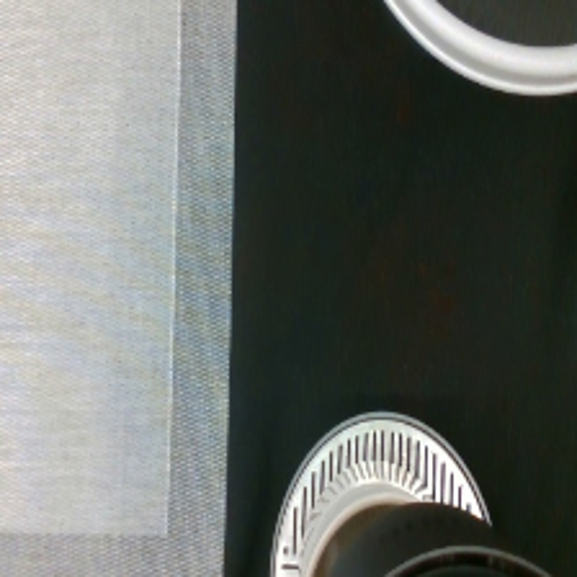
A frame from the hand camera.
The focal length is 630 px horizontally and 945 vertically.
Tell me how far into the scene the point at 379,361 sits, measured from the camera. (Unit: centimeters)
45.1 cm
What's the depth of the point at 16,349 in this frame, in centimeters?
46.4 cm
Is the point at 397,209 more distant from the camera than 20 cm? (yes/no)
yes
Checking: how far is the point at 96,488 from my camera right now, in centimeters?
45.5 cm
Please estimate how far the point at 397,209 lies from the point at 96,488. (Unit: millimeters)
254 mm
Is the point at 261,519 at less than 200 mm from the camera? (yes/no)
no
